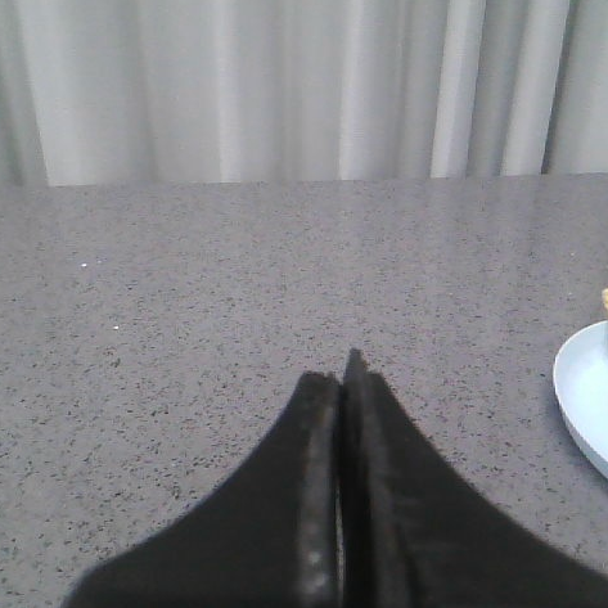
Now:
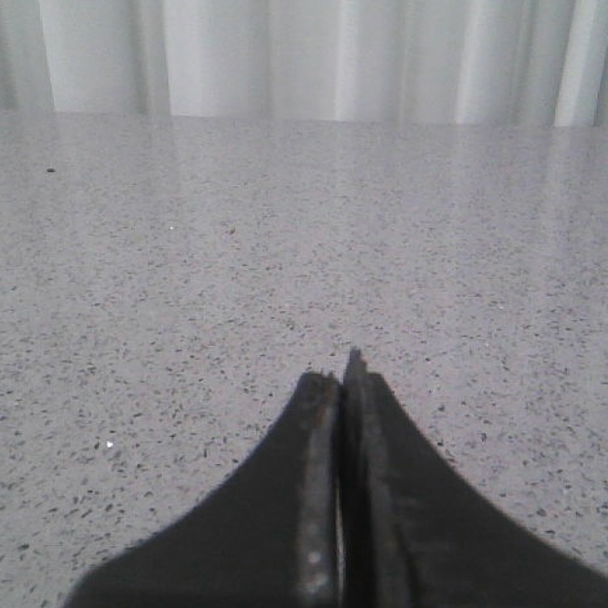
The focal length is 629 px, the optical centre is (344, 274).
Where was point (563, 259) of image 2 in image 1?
[429, 374]
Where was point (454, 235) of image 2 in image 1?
[333, 351]
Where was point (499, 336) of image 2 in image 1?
hidden
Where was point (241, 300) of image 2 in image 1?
[129, 467]
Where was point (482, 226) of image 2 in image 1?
[359, 335]
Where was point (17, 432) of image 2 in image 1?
out of view
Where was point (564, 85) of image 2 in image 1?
[437, 143]
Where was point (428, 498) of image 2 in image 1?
on the gripper
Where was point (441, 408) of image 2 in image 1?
hidden
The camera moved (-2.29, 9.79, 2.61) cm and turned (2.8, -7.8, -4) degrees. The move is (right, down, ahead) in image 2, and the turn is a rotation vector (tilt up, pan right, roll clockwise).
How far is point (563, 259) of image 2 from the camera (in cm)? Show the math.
Match in image 1: (429, 374)
Lens distortion: small
Corrected for the turn = (429, 374) rotated by (-2.8, 7.8, 4) degrees = (511, 418)
Shift in y = 418 - 259 = 159 px
Pixels from centre = 418 - 274 = 144 px
Depth = (focal length * move down - pixels from centre * move ahead) / shift = (629 * 9.79 - 144 * 2.61) / 159 = (6157.91 - 375.84) / 159 = 5782.07 / 159 = 36.4 cm
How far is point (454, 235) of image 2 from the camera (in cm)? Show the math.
Match in image 1: (333, 351)
Lens distortion: small
Corrected for the turn = (333, 351) rotated by (-2.8, 7.8, 4) degrees = (413, 385)
Shift in y = 385 - 235 = 150 px
Pixels from centre = 385 - 274 = 111 px
Depth = (focal length * move down - pixels from centre * move ahead) / shift = (629 * 9.79 - 111 * 2.61) / 150 = (6157.91 - 289.71) / 150 = 5868.2 / 150 = 39.1 cm
